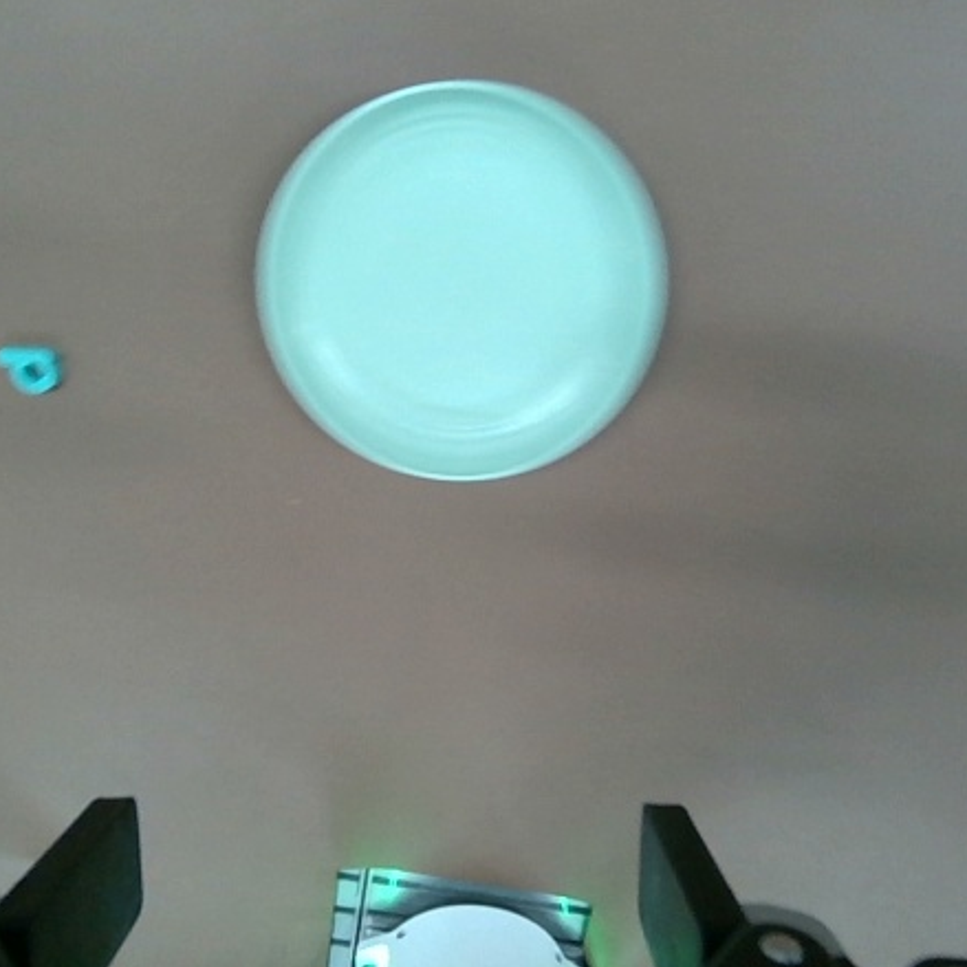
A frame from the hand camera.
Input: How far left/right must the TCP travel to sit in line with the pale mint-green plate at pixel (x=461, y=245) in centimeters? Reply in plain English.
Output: It comes to 1.7 centimetres to the right.
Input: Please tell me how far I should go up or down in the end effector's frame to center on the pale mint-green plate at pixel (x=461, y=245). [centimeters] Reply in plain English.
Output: Moving 16.3 centimetres up aligns it.
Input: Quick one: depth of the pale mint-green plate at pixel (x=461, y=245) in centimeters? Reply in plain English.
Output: Estimated at 43.4 centimetres.
